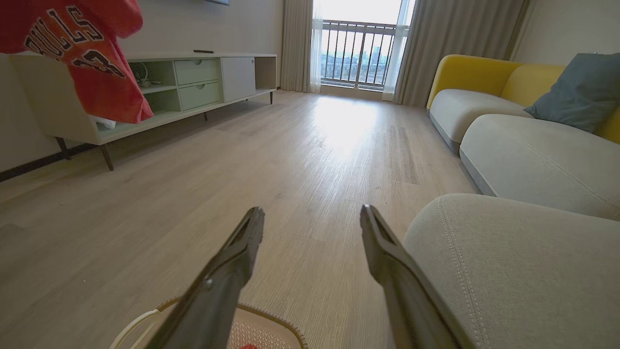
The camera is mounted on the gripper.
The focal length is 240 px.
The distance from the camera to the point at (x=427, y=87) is 3.25 meters.
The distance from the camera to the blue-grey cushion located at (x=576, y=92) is 1.19 meters.
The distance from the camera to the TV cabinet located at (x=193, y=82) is 1.52 meters.
